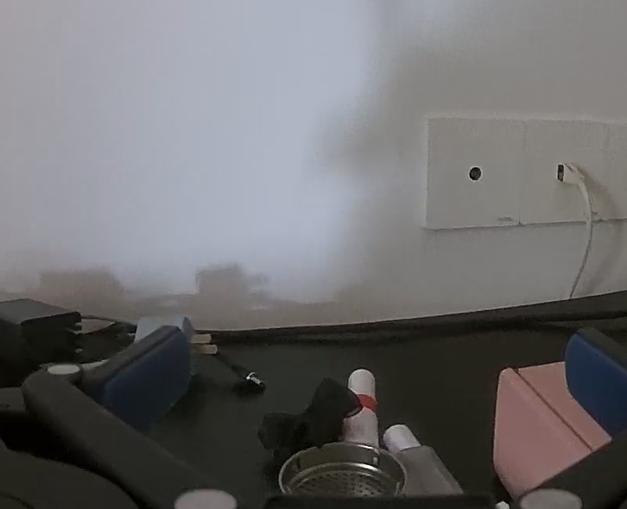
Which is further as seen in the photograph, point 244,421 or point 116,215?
point 116,215

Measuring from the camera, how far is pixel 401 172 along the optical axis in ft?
1.491

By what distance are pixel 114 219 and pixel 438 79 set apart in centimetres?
27.2

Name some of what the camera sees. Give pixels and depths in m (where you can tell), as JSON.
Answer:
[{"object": "black desk", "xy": [457, 343], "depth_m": 0.415}, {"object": "black adapter", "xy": [19, 323], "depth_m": 0.336}, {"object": "small metal strainer", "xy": [342, 470], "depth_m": 0.253}, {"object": "red band", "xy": [366, 402]}]

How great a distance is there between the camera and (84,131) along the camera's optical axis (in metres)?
0.413

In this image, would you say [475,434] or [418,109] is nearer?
[475,434]

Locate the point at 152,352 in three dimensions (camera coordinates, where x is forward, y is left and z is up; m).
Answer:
(0.123, 0.035, -0.021)

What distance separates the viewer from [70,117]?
1.339 ft

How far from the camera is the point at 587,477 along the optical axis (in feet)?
0.209

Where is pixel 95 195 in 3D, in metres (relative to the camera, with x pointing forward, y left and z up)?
(0.425, 0.166, 0.042)

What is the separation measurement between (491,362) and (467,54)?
0.786 ft

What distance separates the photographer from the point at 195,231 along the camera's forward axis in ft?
1.453

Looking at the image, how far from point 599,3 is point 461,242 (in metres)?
0.249

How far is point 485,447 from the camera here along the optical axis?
28.7 cm

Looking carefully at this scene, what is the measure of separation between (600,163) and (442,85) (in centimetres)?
16.6

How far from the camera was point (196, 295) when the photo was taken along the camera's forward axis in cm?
45.3

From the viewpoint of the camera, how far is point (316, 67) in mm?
427
